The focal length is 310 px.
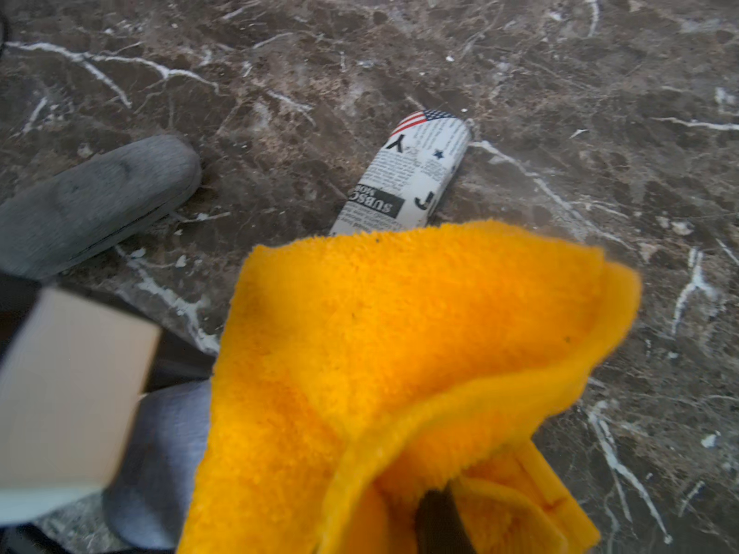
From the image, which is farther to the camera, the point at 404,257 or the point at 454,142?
the point at 454,142

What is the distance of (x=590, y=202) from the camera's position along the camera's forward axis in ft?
0.798

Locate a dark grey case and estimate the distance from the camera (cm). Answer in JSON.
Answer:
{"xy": [86, 201], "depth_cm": 25.2}

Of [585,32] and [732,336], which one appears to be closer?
[732,336]

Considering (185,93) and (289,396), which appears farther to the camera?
(185,93)

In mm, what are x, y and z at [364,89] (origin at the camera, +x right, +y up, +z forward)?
(-3, 166, 294)

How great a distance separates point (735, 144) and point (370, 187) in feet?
1.042

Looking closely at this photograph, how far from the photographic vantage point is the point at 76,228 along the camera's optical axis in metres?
0.248

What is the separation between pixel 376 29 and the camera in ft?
1.020

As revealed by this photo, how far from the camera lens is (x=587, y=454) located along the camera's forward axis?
201 millimetres

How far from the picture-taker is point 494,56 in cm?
28.8

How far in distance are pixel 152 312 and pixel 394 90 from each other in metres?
0.275

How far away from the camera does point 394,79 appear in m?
0.294

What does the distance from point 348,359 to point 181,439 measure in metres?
0.100

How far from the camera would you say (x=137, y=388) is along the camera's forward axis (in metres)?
0.065

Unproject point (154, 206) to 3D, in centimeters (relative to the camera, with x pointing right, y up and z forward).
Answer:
(-17.0, 5.3, 26.2)

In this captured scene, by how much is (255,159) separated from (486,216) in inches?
8.20

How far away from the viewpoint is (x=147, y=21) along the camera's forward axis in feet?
1.129
